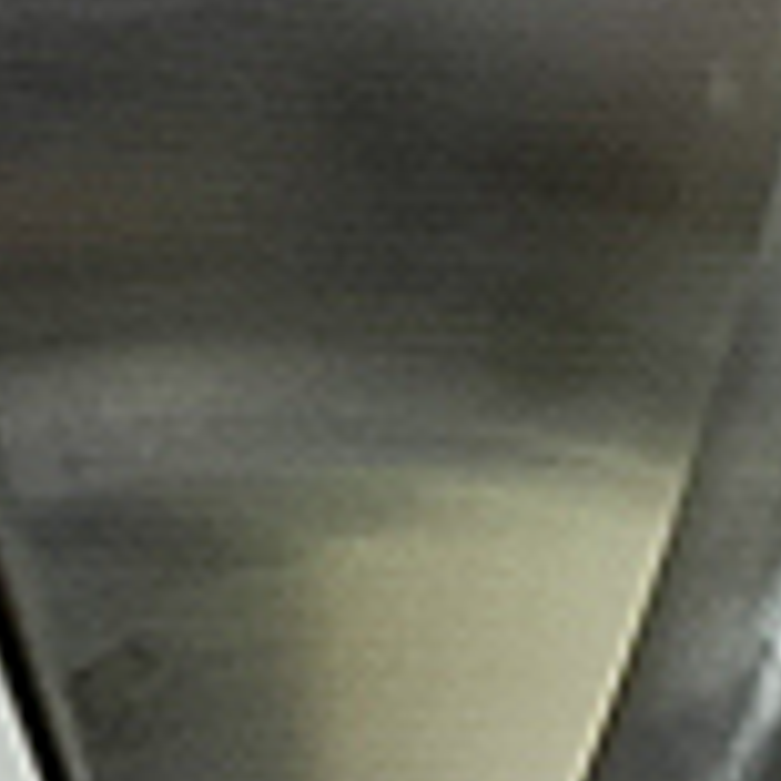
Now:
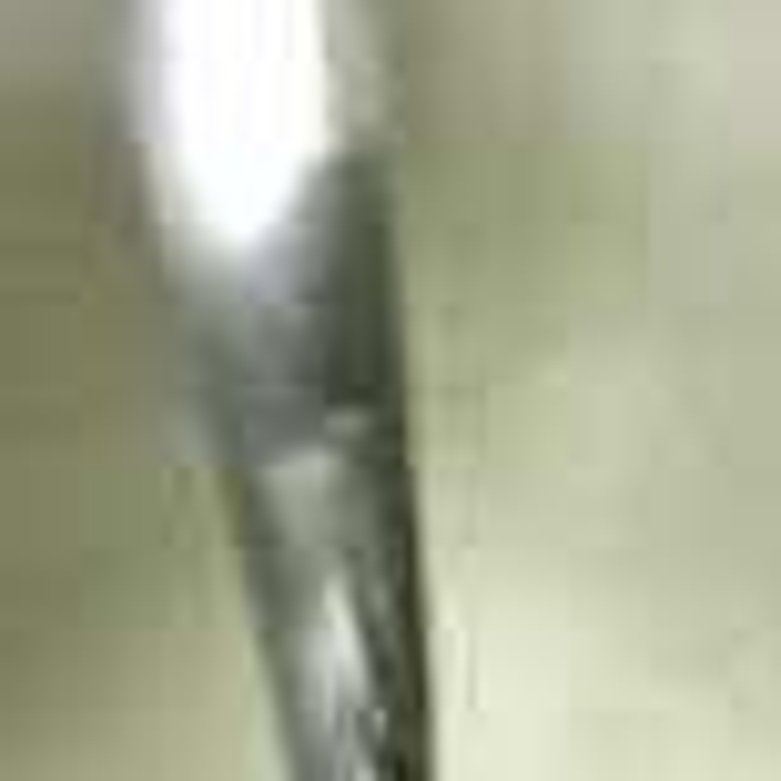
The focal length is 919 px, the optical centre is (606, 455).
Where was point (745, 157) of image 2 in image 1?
out of view
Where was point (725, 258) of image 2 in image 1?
out of view
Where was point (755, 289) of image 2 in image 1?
out of view
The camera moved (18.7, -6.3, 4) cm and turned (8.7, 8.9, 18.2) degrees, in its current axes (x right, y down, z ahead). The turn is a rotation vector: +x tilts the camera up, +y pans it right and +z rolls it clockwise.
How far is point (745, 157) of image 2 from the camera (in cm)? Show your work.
Same point in image 1: out of view, so can't triangulate
Depth by eye ≈ 67.8 cm
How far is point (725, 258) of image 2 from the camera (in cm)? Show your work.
Same point in image 1: out of view, so can't triangulate
Depth by eye ≈ 72.1 cm
